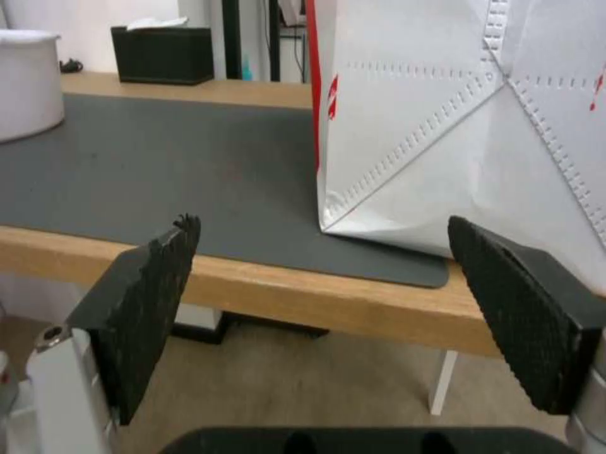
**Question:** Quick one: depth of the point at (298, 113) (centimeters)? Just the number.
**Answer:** 56.4

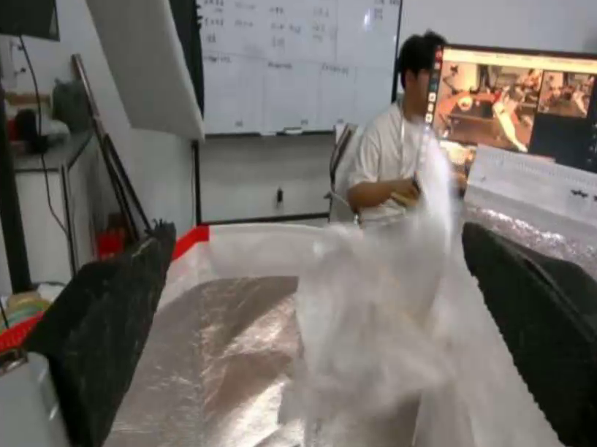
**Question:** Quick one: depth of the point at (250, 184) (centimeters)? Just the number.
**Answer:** 292.8

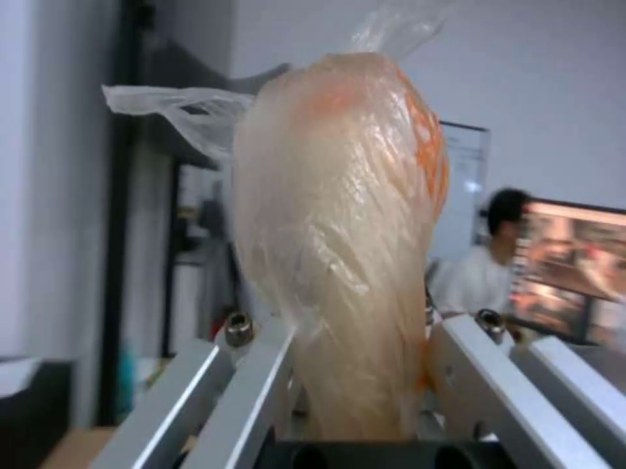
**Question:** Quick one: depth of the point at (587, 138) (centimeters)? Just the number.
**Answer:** 307.8

